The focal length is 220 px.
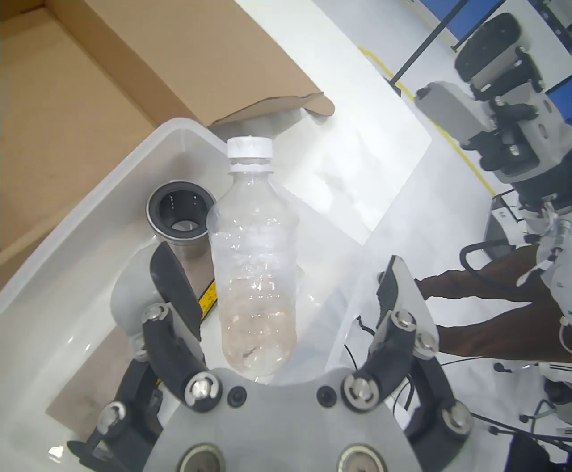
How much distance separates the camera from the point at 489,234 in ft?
5.533

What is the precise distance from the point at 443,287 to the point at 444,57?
346.0 cm

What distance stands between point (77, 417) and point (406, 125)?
0.653 m

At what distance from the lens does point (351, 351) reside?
104.2cm

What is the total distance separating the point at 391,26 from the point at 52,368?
361.6cm

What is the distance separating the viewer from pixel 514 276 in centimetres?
68.0

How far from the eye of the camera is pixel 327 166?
32.6cm

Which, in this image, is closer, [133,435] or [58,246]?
[133,435]

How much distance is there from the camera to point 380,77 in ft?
1.469

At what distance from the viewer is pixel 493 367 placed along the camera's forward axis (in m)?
1.376

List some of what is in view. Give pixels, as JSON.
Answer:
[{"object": "clear plastic bin", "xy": [90, 196]}, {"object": "clear empty bottle", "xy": [254, 250]}, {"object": "black cylindrical sleeve", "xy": [181, 215]}]

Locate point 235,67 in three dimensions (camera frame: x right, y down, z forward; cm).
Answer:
(-5.9, -22.4, 26.1)

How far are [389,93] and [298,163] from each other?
1.084ft

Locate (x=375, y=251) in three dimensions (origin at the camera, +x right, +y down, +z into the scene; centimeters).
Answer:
(55.1, 4.1, 125.6)

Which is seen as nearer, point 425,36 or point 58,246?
point 58,246

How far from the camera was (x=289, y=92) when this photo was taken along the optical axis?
12.74 inches

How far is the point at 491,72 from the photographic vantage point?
6.42 inches

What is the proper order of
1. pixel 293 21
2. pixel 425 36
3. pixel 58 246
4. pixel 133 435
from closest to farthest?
pixel 133 435 → pixel 58 246 → pixel 293 21 → pixel 425 36
